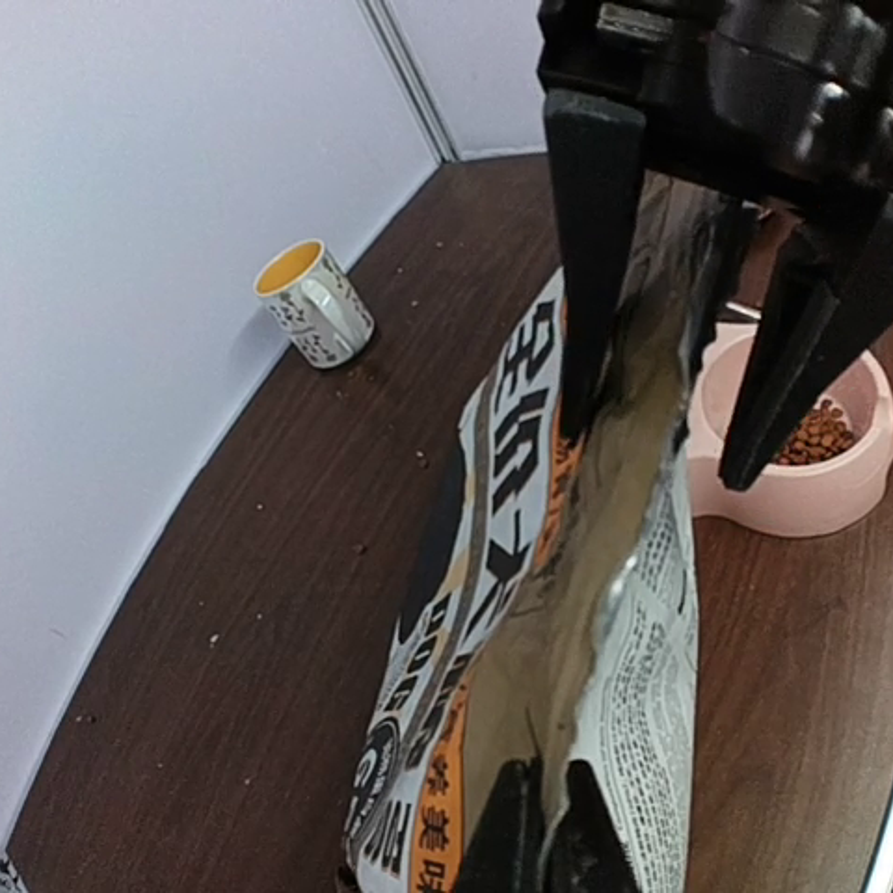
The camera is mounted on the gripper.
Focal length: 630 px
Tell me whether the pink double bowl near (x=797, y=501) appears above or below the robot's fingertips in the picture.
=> above
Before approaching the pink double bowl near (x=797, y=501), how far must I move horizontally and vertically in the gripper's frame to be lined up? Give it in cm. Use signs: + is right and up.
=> [15.5, -8.3]
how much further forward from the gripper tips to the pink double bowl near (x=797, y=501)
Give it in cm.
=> 26.2
